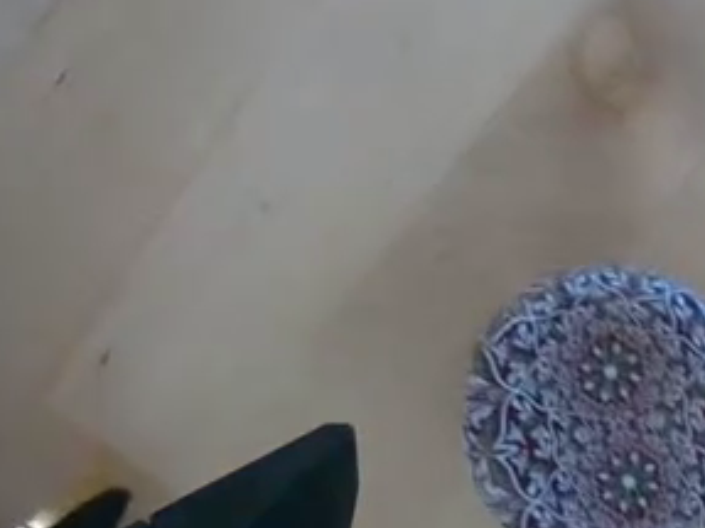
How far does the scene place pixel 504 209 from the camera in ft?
0.619

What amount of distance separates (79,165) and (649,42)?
0.137 m

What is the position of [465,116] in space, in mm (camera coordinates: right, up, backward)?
(27, 35, -188)

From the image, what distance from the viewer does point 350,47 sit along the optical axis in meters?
0.192

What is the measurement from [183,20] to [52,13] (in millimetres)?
29

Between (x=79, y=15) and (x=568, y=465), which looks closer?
(x=568, y=465)

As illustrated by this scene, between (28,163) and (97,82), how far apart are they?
0.083ft

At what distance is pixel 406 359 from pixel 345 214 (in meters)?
0.038

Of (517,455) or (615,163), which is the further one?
(615,163)

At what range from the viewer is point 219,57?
19.7 cm

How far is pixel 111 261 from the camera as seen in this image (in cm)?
20.5

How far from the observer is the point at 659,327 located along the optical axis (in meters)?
0.151

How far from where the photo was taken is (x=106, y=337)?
20.7 cm

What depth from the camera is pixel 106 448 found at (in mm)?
209

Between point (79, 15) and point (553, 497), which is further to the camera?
point (79, 15)

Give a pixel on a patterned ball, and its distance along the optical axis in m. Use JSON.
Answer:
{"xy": [615, 413], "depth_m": 0.153}

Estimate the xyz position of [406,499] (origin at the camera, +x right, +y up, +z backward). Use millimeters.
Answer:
(14, -60, -198)

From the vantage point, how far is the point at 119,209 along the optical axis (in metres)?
0.204
